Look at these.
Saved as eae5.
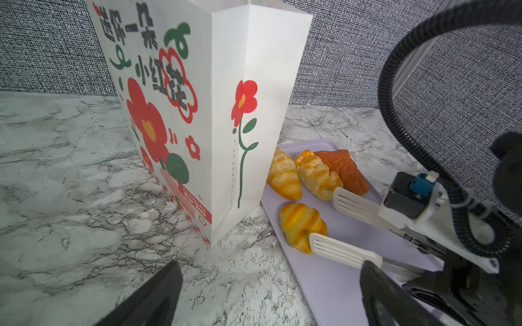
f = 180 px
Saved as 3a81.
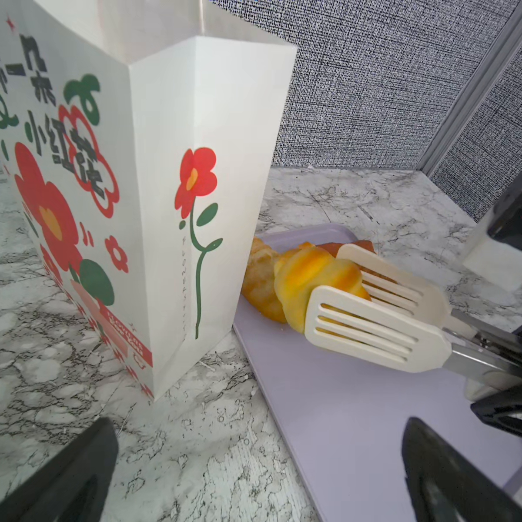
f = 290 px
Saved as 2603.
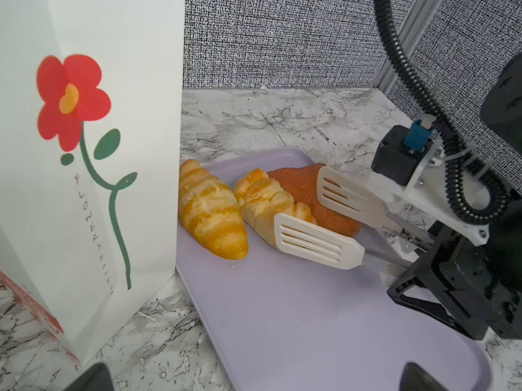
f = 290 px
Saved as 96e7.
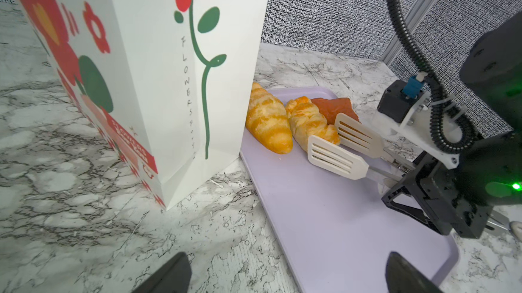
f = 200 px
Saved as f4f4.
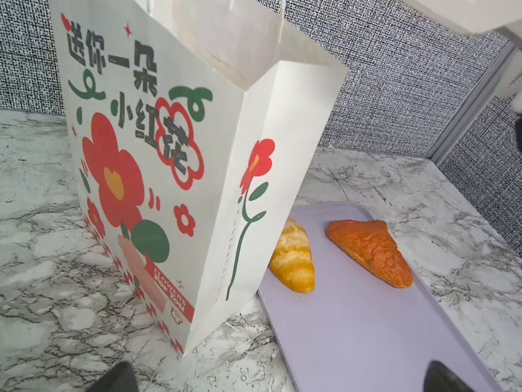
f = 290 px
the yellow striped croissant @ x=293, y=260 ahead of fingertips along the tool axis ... 0.251 meters
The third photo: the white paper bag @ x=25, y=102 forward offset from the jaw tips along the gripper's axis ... 0.053 meters
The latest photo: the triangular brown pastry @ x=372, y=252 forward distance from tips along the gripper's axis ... 0.303 meters
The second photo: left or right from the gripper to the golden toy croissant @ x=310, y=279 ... Right
